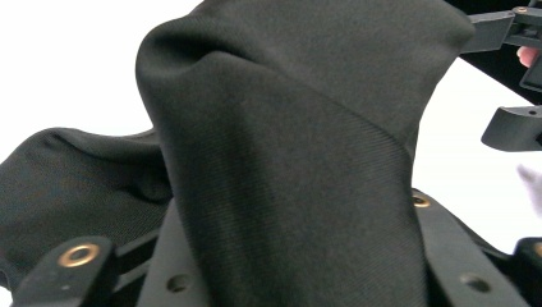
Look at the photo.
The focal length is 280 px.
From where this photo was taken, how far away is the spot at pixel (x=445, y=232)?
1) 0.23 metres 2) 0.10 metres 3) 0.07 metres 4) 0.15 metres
3
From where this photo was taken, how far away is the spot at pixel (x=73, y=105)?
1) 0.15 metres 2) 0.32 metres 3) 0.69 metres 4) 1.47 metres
1
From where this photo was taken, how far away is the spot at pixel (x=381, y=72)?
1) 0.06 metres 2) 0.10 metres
1
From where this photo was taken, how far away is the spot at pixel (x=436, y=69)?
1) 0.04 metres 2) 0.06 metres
2
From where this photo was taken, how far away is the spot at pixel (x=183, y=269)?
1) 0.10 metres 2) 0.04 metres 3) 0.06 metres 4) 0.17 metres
3
